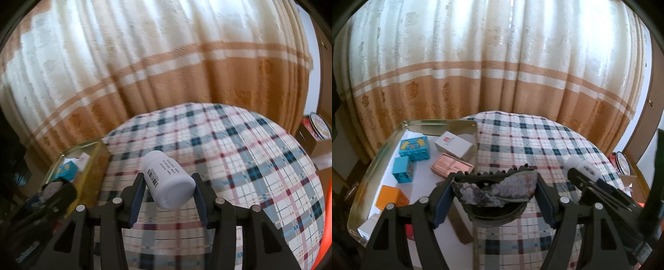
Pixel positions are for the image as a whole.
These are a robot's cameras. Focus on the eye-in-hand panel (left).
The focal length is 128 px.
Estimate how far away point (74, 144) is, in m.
0.628
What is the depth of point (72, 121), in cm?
50.9
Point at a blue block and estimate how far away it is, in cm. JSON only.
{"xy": [67, 170], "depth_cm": 23.9}
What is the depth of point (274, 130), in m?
0.193
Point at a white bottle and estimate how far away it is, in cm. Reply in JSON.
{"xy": [168, 180], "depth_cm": 8.6}
